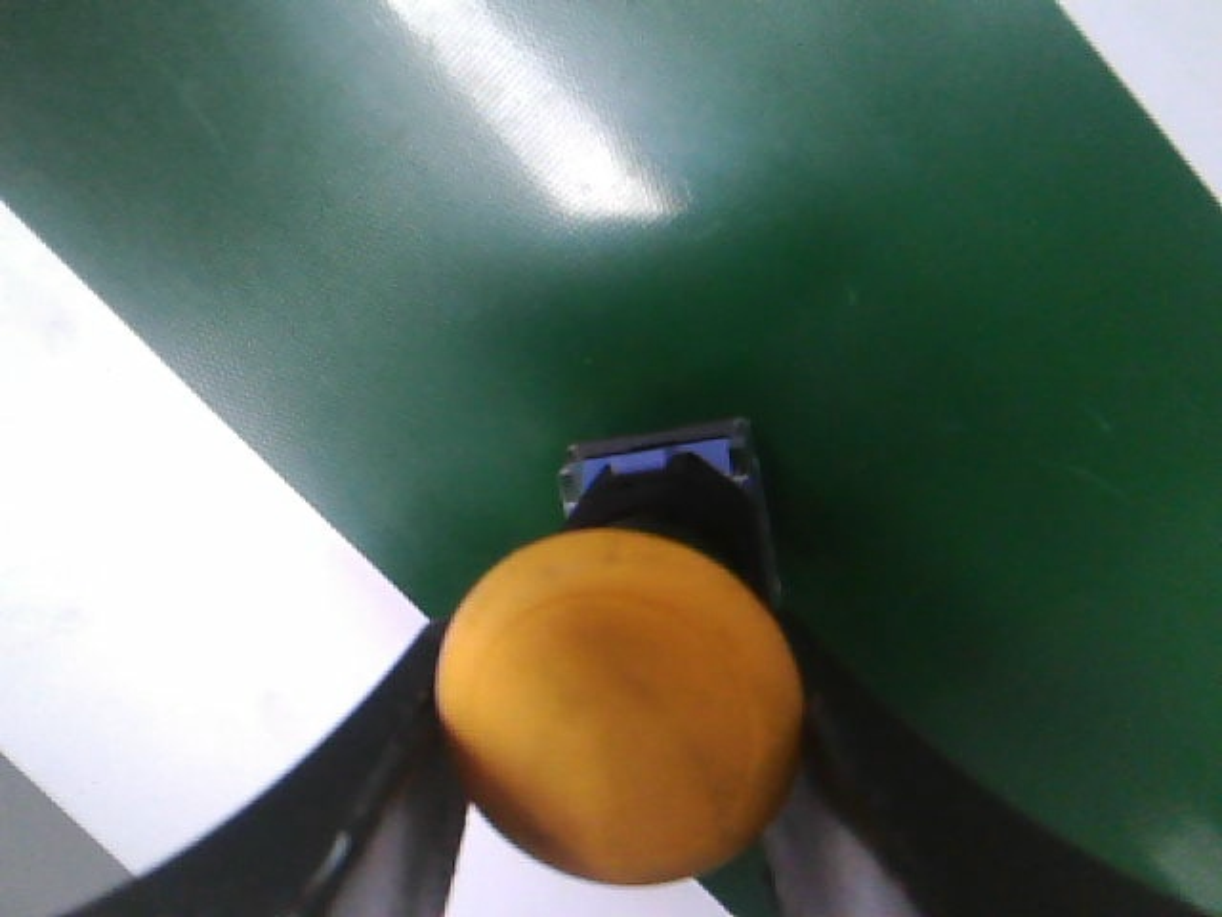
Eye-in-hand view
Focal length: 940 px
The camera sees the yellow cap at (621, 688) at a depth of 8.8 centimeters.
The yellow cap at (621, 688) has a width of 3.4 centimeters.
